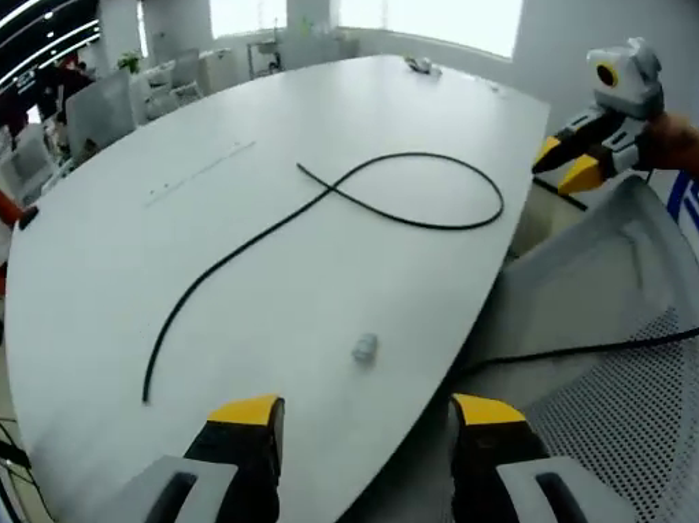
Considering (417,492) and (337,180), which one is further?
(337,180)

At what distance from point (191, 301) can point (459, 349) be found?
0.332 metres

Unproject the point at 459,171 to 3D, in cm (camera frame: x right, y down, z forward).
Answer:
(22.9, -19.0, 55.7)

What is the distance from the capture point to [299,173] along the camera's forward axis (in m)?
0.522

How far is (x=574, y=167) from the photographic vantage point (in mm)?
197

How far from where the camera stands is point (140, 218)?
436 millimetres

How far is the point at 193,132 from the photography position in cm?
68.4

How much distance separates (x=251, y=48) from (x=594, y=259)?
3.427 metres

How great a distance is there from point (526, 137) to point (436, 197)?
61.9 cm

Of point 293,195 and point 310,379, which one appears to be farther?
point 293,195

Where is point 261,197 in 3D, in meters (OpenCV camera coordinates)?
(-0.150, -0.108, 0.468)

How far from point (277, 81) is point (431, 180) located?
0.922 meters

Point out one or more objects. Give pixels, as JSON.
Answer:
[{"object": "thin black cord", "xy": [580, 349]}]

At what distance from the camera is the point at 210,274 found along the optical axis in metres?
0.358

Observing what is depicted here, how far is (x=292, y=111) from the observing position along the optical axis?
2.482 feet

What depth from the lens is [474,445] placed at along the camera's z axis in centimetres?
6.9

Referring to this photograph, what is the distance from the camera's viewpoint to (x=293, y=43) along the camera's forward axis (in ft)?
4.242

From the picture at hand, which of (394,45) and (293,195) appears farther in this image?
(394,45)
